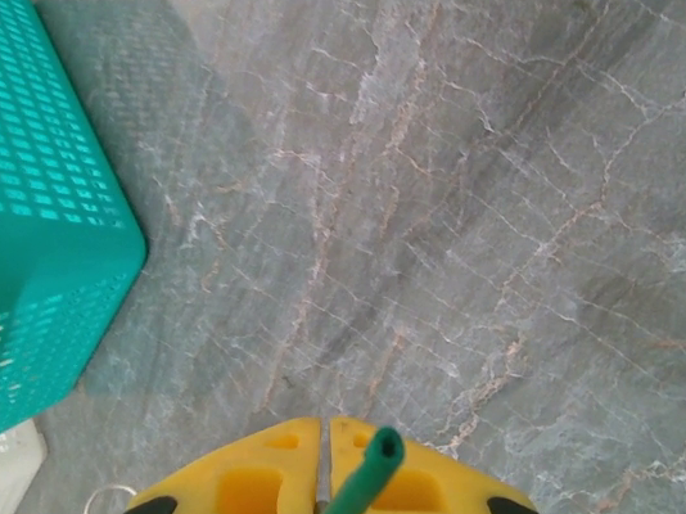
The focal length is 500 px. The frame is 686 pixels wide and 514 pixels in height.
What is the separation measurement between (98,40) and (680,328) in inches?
14.31

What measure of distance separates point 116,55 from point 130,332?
7.10 inches

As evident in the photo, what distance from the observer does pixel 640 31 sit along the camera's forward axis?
0.451 feet

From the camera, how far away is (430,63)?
178mm

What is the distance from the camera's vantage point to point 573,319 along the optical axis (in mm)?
154

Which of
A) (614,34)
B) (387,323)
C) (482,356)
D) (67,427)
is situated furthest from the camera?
(67,427)

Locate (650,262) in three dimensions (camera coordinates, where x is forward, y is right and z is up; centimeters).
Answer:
(14.0, 8.5, -0.2)

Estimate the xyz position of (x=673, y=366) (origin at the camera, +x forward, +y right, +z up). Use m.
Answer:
(0.138, 0.090, -0.030)

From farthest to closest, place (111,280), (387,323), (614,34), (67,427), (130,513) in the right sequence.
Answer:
(67,427)
(111,280)
(387,323)
(614,34)
(130,513)

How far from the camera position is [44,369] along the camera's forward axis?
31.8 centimetres

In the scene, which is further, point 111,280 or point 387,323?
point 111,280

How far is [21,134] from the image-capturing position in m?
0.273

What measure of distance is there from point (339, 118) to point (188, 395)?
185 millimetres

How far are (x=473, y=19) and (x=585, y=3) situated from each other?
3.5 centimetres

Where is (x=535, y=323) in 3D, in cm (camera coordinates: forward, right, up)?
(16.1, 6.1, -2.1)

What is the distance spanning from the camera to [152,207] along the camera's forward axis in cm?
30.1

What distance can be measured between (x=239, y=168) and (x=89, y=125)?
0.155 meters

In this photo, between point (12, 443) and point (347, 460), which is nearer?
point (347, 460)

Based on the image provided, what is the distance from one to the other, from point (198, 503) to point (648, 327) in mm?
131

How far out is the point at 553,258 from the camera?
156 mm

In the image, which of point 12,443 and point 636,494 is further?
point 12,443

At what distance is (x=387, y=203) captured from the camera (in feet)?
0.637

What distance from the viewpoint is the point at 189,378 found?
11.39 inches
